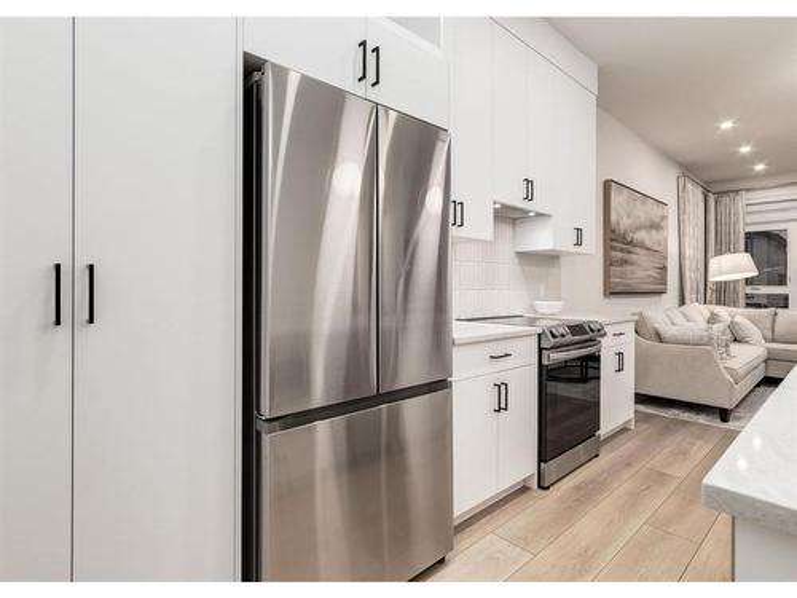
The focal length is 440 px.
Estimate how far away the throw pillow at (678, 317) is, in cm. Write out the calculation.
Edges: (667, 319), (687, 319)
True size ≈ 19.6 cm
Apparent size = 687 - 667 = 20 px
Distance from the camera = focal length * true size / apparent size = 440 * 19.6 / 20 = 431.2 cm
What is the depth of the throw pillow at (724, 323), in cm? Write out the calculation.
Edges: (709, 313), (733, 337)
True size ≈ 36.4 cm
Apparent size = sqrt((733 - 709)^2 + (337 - 313)^2) = 34 px
Distance from the camera = focal length * true size / apparent size = 440 * 36.4 / 34 = 471.1 cm
